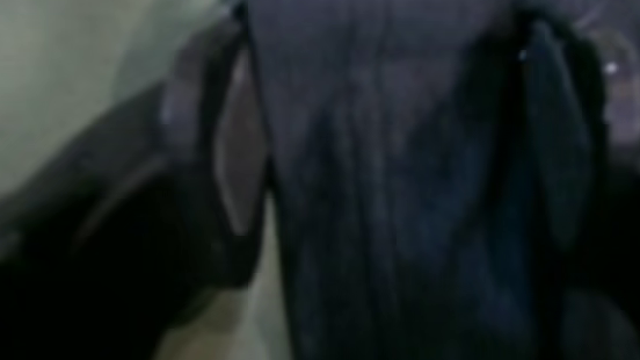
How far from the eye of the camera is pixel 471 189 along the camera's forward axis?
0.372ft

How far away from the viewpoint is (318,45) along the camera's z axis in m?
0.112

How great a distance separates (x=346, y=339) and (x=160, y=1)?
67 mm

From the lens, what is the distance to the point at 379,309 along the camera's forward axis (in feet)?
0.369

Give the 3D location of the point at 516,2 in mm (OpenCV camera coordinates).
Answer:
(38, -34, 115)

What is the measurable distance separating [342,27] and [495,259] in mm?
50

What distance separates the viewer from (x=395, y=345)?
0.368 feet

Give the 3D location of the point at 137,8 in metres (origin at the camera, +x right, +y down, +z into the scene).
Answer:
(-0.032, -0.030, 0.113)

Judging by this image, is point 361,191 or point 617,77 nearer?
point 617,77

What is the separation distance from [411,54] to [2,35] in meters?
0.069

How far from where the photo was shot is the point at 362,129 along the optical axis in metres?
0.113

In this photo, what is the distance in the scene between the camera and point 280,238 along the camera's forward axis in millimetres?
114

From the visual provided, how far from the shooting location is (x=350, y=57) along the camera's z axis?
113mm

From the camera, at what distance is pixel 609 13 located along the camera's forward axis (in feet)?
0.393

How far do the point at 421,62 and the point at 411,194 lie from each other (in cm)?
2.4

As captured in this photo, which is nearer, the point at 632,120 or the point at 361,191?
the point at 632,120

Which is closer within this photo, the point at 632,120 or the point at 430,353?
the point at 632,120

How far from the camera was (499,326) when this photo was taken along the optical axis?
112 mm

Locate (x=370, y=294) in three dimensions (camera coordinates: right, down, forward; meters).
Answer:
(0.009, 0.020, 0.113)

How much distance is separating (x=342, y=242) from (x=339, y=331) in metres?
0.015
